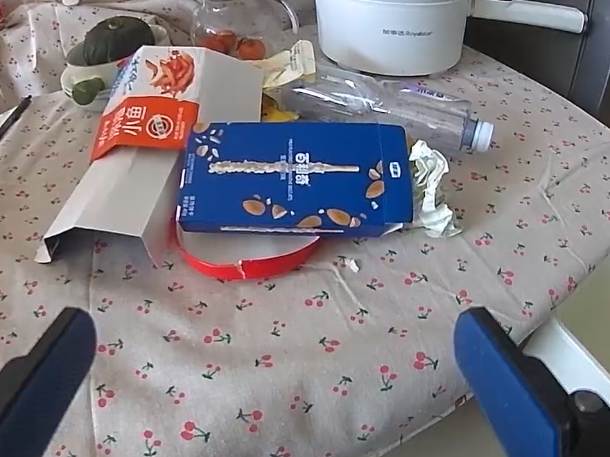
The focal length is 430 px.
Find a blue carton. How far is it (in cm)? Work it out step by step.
Position in the image: (292, 190)
Opposite edges: (181, 175), (412, 181)
Span in the image = sqrt((412 - 181)^2 + (181 - 175)^2) = 231 px
Real span ≈ 18.1 cm
Depth = focal length * real span / span in the image = 430 * 18.1 / 231 = 33.7 cm
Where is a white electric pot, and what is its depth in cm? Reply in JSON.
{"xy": [389, 0], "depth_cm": 45.8}
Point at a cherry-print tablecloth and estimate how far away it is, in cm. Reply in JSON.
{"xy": [257, 367], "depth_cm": 25.3}
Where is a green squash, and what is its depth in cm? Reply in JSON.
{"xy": [115, 41], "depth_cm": 50.2}
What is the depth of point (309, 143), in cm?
33.7
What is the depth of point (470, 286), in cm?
29.2
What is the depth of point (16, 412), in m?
0.065
